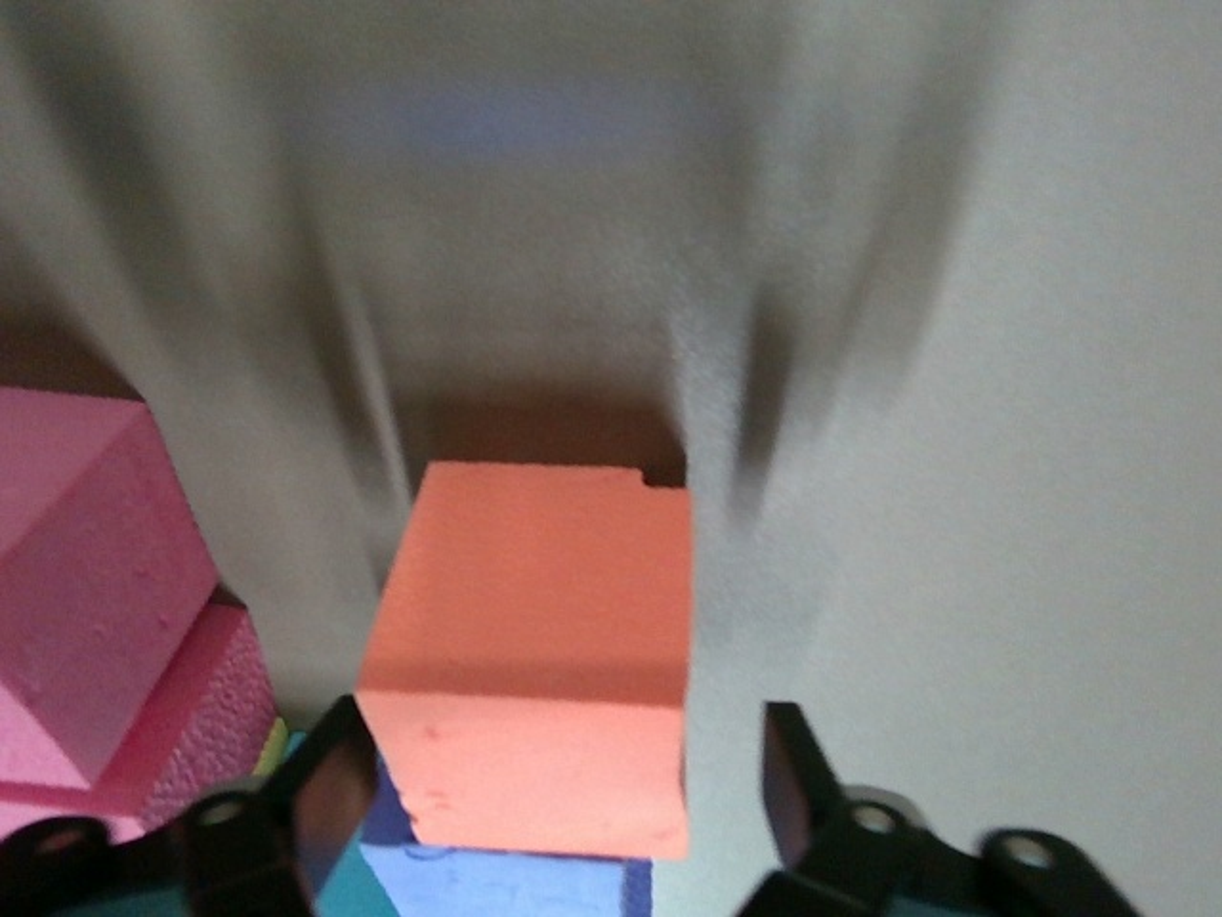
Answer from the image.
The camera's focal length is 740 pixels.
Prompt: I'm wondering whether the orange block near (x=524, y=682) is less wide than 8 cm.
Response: yep

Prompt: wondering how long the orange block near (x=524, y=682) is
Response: About 8.2 cm, I think.

